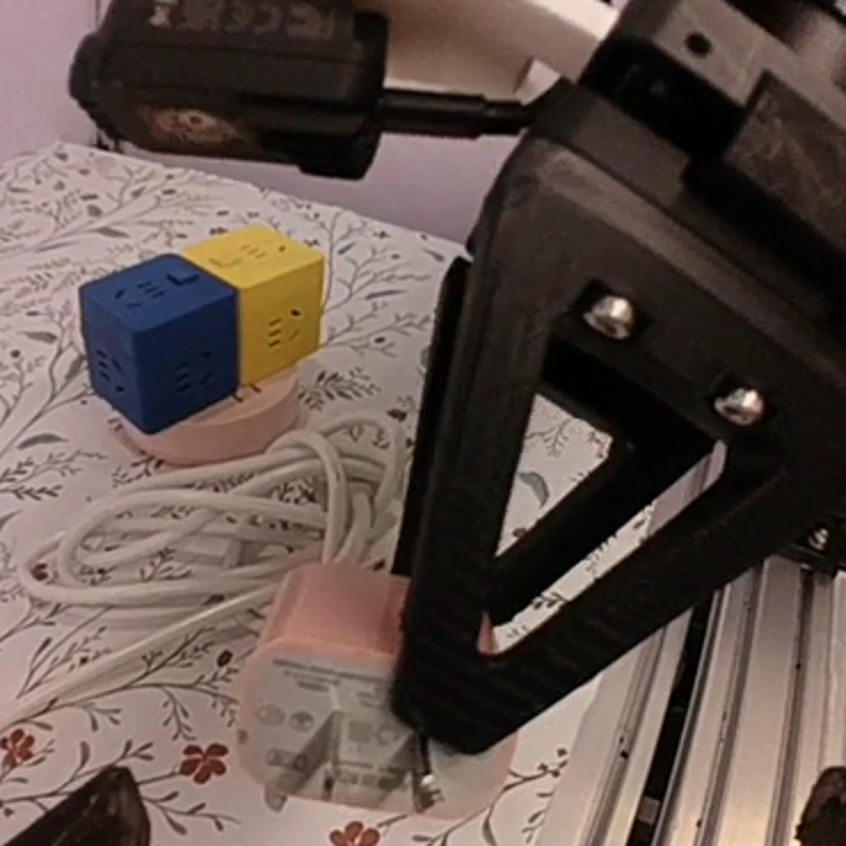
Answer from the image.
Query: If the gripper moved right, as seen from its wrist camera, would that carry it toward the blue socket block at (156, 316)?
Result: no
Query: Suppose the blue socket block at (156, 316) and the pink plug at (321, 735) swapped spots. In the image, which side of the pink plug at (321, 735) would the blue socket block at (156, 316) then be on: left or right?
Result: right
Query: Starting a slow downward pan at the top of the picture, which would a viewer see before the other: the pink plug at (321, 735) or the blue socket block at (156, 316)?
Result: the blue socket block
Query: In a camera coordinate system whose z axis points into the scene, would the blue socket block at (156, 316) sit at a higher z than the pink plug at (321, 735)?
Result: yes
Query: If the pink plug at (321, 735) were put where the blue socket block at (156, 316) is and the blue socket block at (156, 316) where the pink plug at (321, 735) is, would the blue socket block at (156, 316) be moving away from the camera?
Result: no
